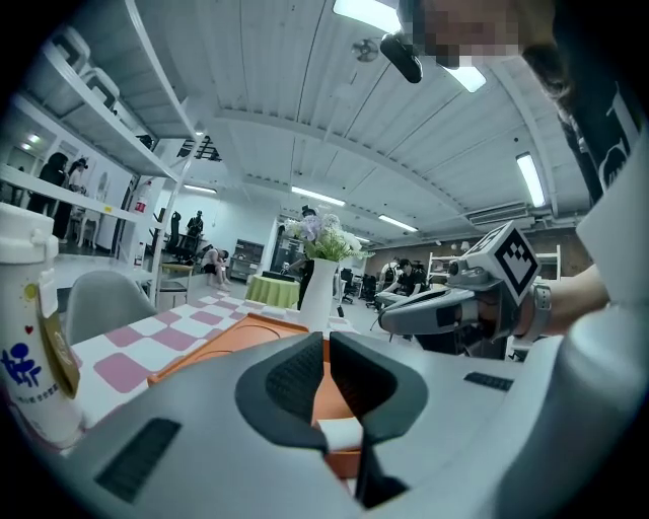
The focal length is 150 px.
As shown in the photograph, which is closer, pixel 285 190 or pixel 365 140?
pixel 365 140

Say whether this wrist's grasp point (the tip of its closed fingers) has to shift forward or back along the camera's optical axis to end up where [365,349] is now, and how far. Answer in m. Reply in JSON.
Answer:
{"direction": "back", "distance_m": 0.036}

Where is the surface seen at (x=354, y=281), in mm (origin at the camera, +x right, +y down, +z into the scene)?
(845, 661, 4295)

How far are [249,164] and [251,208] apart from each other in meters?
1.252

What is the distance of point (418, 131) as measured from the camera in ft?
4.797

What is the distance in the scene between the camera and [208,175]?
3499mm

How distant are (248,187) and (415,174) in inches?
158.64

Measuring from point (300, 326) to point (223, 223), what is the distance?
4608 millimetres

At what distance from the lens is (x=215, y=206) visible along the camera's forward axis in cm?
371.6

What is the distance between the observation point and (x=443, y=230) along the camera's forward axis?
12.363 ft

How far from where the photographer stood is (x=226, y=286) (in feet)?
10.804

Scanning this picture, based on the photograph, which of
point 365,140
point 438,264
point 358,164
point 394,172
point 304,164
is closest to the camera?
point 365,140

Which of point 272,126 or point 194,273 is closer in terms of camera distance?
point 272,126

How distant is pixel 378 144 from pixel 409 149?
461 millimetres

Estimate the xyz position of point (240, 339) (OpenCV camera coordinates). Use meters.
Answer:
(-0.133, 0.129, 0.209)

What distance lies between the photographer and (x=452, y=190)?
2.289 metres

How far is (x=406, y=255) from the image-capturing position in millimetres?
4246

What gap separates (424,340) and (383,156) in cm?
271.3

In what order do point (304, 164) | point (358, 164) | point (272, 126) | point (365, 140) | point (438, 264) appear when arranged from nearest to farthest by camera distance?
point (272, 126)
point (365, 140)
point (358, 164)
point (304, 164)
point (438, 264)

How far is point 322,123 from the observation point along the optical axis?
1.737m

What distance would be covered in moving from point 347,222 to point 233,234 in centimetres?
321.3

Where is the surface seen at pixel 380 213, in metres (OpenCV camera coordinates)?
(1.603, -1.288, 4.154)

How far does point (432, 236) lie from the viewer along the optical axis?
398.6 centimetres

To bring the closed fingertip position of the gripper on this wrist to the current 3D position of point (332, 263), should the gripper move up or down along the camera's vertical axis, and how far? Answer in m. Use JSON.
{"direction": "up", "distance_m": 0.039}

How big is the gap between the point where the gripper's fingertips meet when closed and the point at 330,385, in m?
0.211

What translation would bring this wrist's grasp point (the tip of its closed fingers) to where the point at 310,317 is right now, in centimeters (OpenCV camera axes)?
(-4.9, 12.1, 32.0)
